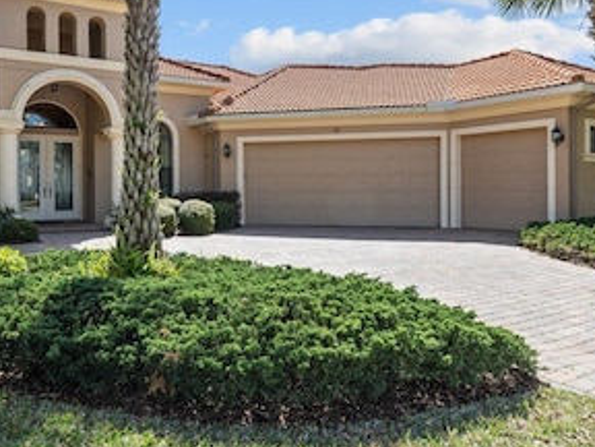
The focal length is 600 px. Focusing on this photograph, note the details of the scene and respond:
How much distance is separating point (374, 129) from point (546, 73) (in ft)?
17.1

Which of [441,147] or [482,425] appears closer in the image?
[482,425]

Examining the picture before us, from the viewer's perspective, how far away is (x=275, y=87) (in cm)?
2243

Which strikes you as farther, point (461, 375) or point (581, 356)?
point (581, 356)

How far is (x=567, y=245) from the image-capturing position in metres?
13.4

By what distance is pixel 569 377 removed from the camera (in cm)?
601

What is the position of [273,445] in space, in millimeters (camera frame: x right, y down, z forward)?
(-185, 1540, 4282)

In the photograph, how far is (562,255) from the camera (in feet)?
44.1

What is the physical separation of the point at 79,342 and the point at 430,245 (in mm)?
11726

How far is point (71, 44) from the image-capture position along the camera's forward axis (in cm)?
1836

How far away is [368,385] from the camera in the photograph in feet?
16.1

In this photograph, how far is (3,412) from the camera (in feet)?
15.0

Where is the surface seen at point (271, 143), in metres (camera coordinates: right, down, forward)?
(-0.96, -2.76, 20.61)

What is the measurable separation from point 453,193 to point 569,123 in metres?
4.00

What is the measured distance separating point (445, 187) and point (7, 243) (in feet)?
43.1

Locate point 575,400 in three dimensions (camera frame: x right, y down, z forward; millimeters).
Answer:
(2287, 1460, 5336)

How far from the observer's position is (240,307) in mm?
5532

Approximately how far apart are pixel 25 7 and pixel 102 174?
5549mm

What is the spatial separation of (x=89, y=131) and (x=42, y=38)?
3.62 metres

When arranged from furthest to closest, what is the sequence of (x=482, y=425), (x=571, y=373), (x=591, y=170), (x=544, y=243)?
1. (x=591, y=170)
2. (x=544, y=243)
3. (x=571, y=373)
4. (x=482, y=425)

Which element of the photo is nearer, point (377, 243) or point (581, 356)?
point (581, 356)

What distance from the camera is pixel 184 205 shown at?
17667mm

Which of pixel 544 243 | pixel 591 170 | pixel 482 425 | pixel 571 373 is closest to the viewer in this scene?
pixel 482 425
